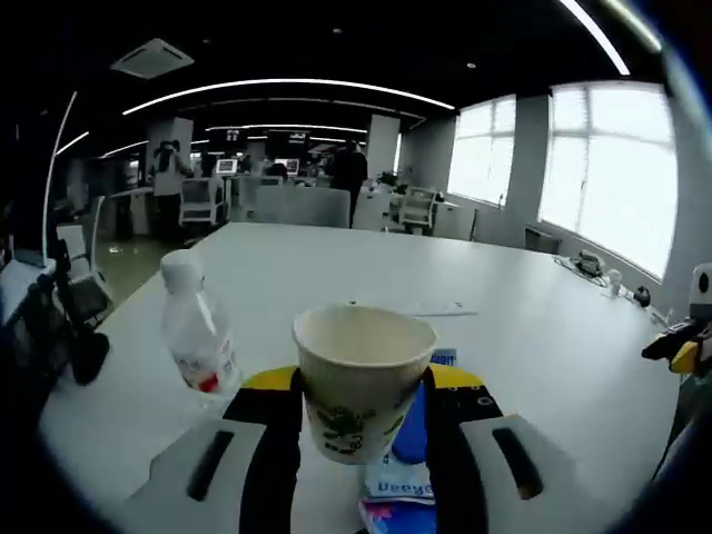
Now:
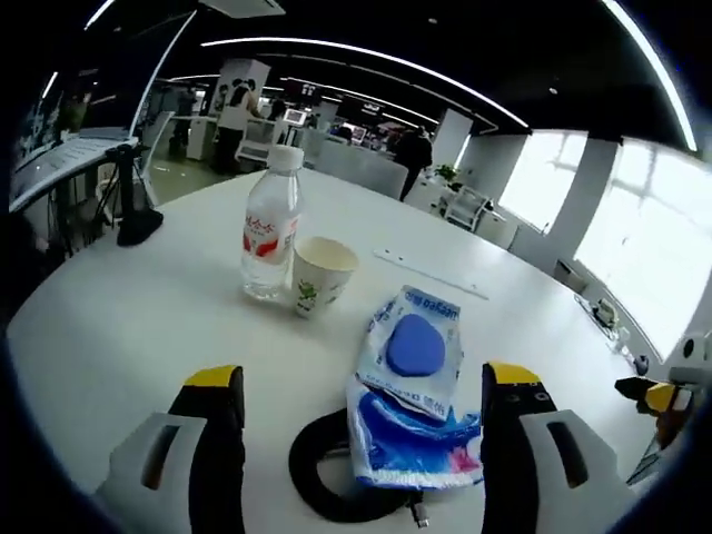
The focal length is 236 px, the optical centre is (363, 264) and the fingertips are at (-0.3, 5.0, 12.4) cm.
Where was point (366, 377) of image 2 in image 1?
[378, 490]
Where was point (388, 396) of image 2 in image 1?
[409, 503]
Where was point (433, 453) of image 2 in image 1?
out of view
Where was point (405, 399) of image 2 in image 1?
[428, 497]
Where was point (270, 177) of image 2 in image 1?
[175, 303]
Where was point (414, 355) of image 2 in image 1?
[421, 435]
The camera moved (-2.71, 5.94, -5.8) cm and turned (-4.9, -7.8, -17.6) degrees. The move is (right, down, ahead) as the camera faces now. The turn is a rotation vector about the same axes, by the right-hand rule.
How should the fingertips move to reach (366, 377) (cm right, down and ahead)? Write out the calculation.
Same point in image 1: (378, 490)
Lens distortion: too large to triangulate
Depth ≈ 20.3 cm
Right of the camera ≈ 0.3 cm
Down from the camera ≈ 10.6 cm
From the fingertips = (right, down, depth) − fingertips = (0.3, 10.6, 20.3) − (-0.3, 5.0, 12.4) = (0.6, 5.6, 7.9) cm
Between the fingers? no
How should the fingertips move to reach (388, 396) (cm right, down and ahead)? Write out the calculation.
Same point in image 1: (409, 503)
Lens distortion: too large to triangulate
Depth ≈ 18.6 cm
Right of the camera ≈ 2.3 cm
Down from the camera ≈ 11.8 cm
From the fingertips = (right, down, depth) − fingertips = (2.3, 11.8, 18.6) − (-0.3, 5.0, 12.4) = (2.6, 6.8, 6.2) cm
Between the fingers? no
